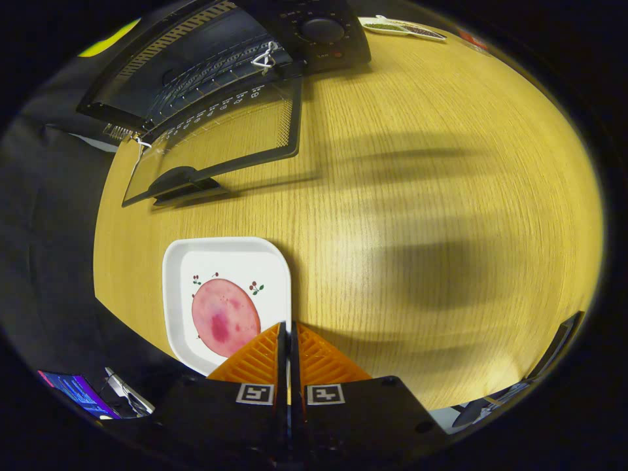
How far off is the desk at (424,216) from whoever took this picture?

12.8 cm

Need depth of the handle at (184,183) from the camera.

14.4 cm

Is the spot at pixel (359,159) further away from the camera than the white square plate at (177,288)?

no

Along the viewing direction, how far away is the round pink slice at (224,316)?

15.9 cm

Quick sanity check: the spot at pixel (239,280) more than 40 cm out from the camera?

no

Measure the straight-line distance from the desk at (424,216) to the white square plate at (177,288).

23.0 cm

